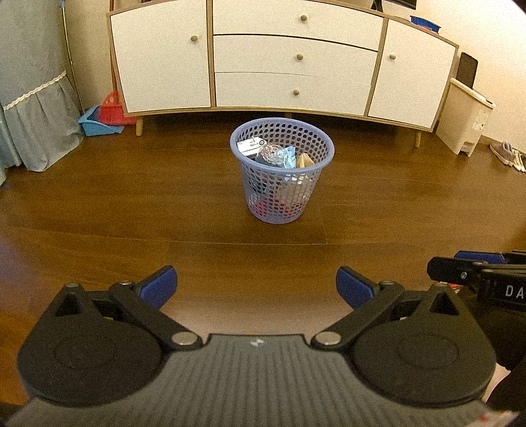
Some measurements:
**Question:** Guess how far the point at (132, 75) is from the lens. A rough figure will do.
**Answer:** Around 74 cm

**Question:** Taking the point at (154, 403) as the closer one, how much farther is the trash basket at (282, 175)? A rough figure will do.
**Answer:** Around 46 cm

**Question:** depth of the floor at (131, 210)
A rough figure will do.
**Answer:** Around 66 cm

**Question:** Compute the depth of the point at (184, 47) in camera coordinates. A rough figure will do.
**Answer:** Around 69 cm

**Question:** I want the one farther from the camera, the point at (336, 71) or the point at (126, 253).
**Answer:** The point at (336, 71)

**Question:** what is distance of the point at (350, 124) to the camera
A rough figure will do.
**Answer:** Around 109 cm

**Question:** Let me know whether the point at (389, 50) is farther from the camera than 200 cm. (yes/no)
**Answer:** No

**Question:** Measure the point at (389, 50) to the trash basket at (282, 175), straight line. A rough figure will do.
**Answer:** Around 70 cm

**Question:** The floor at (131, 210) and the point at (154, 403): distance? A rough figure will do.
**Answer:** Around 72 cm

